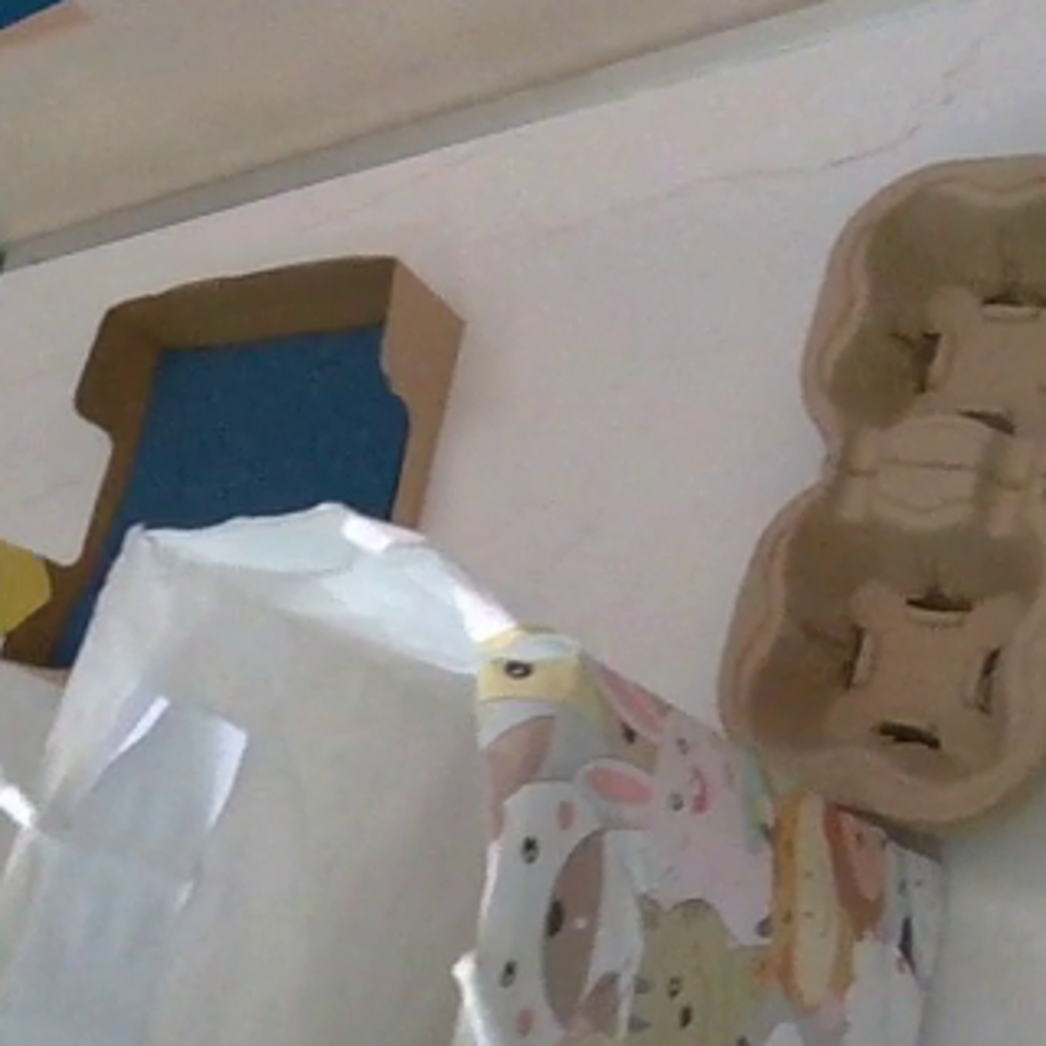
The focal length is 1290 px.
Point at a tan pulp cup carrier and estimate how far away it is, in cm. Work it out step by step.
Position in the image: (907, 658)
Edges: (865, 812), (1037, 158)
Span in the image = sqrt((1037 - 865)^2 + (812 - 158)^2) = 676 px
Actual span ≈ 21.4 cm
Depth = focal length * actual span / span in the image = 1290 * 21.4 / 676 = 40.8 cm
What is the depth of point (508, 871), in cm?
21.4
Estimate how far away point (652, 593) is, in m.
0.528
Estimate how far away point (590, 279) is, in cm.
59.4
